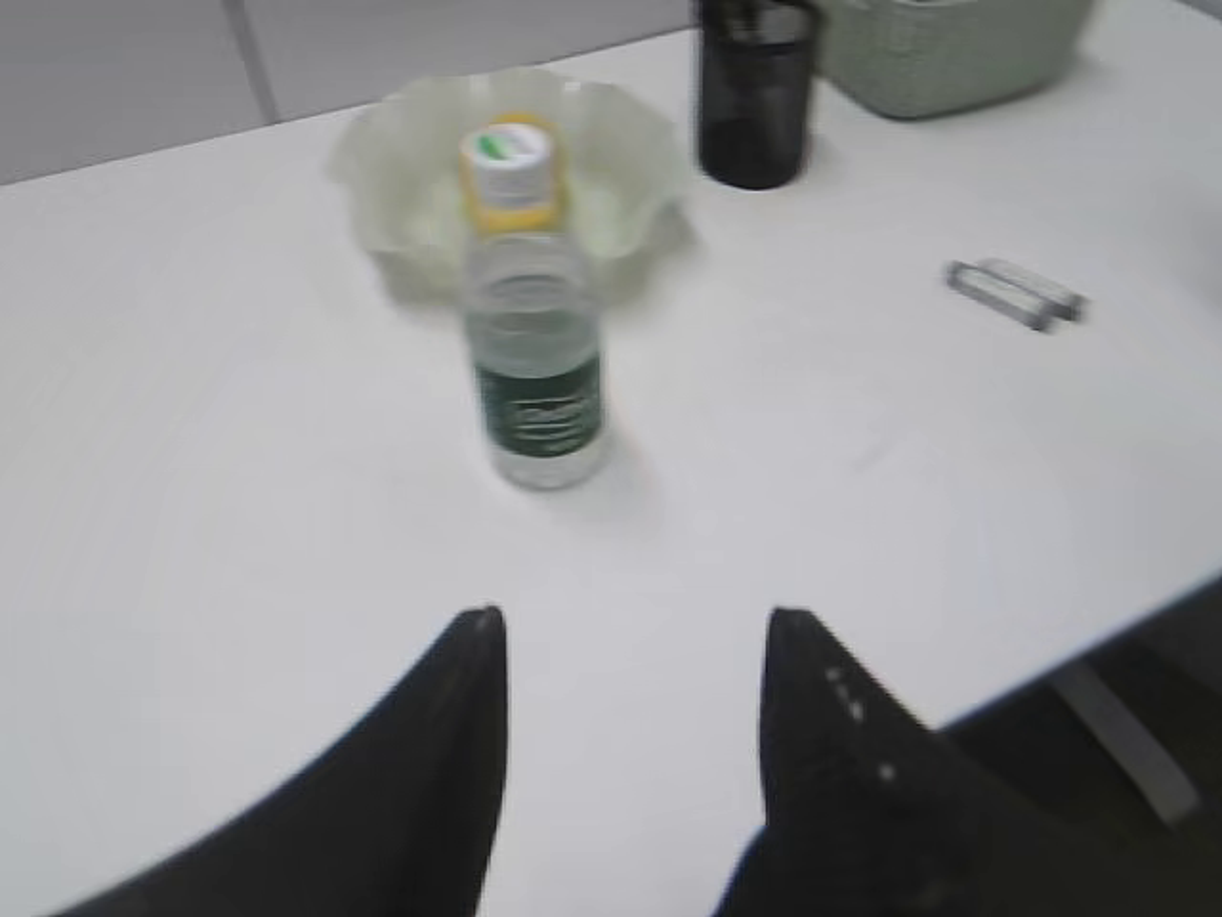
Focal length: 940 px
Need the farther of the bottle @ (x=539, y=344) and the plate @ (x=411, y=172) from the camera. plate
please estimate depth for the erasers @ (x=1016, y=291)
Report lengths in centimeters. 54.5
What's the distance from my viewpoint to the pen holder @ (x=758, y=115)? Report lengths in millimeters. 589
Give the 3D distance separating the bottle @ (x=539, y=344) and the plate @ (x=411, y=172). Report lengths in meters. 0.266
